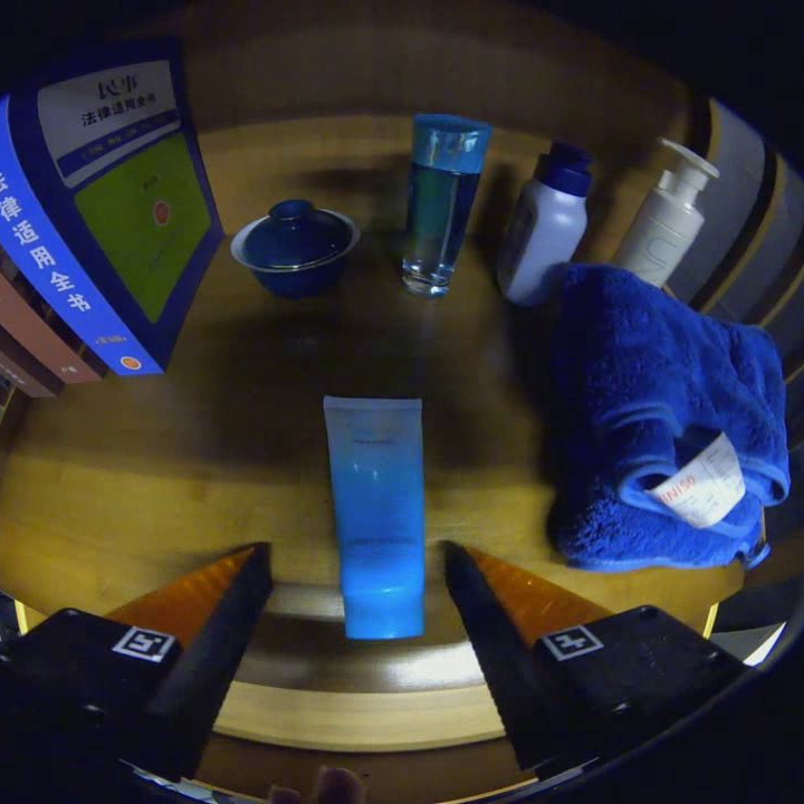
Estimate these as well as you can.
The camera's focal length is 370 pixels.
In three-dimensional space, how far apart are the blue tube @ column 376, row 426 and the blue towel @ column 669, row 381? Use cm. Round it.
approximately 13 cm
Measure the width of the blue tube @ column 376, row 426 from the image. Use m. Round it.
approximately 0.04 m
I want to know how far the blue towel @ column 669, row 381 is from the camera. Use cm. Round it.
approximately 10 cm
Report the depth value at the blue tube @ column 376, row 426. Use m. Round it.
approximately 0.16 m
